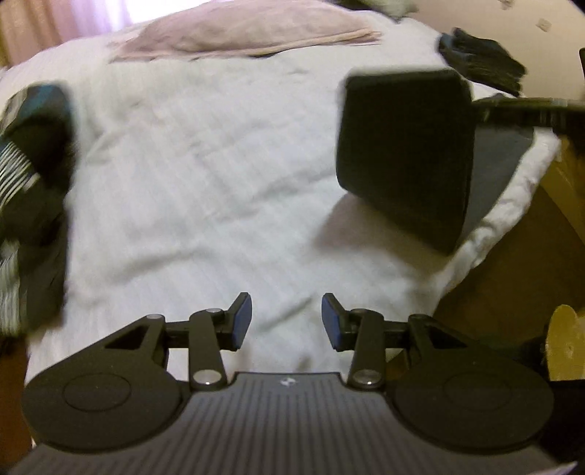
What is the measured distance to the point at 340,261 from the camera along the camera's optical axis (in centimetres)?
28.3

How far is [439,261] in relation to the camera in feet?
0.94

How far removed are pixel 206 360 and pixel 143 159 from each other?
1.173 feet

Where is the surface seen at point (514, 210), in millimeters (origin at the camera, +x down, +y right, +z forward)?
(-53, 404, 363)

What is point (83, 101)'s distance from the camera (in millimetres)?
333

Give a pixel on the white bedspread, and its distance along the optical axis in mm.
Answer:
[205, 182], 326 mm

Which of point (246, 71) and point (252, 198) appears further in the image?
point (246, 71)

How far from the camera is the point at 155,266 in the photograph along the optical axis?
0.873 feet

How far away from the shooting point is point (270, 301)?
25.6 cm

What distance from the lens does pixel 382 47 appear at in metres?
0.67

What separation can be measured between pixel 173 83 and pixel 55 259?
364 mm

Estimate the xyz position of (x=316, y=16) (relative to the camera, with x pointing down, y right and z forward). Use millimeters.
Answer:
(-654, 80, 597)

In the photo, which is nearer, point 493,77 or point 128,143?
point 128,143

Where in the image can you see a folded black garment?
[402,156]

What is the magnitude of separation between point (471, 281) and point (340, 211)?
3.047 feet

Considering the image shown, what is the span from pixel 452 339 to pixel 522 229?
5.106 ft

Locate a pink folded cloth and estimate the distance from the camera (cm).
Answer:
[248,33], 50.7 cm

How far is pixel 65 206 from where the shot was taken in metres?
0.29

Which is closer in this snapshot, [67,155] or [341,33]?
[67,155]

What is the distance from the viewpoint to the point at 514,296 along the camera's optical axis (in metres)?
0.89
